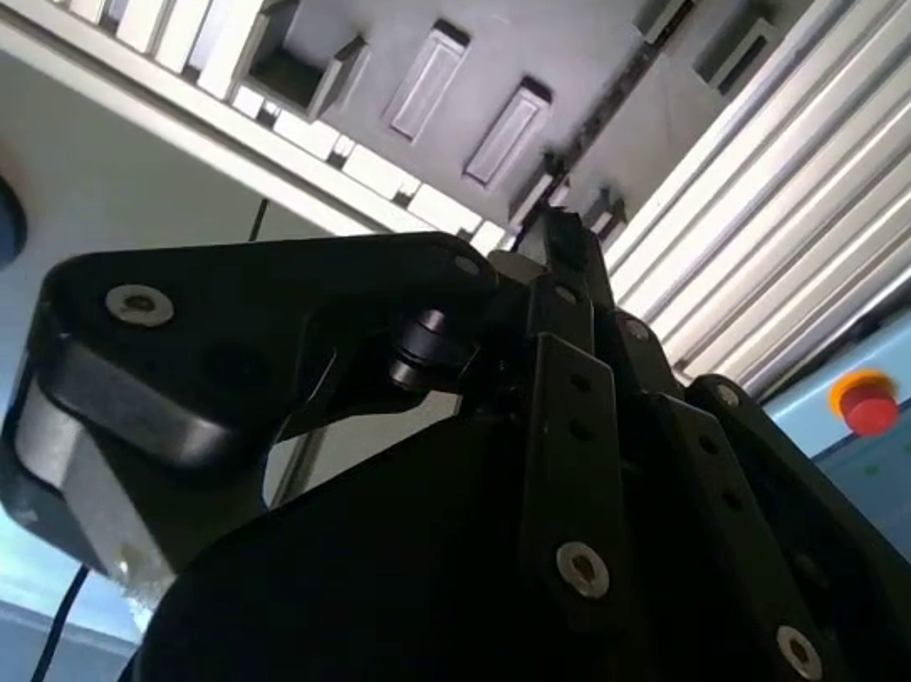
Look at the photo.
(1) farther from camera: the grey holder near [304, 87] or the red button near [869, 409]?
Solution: red button
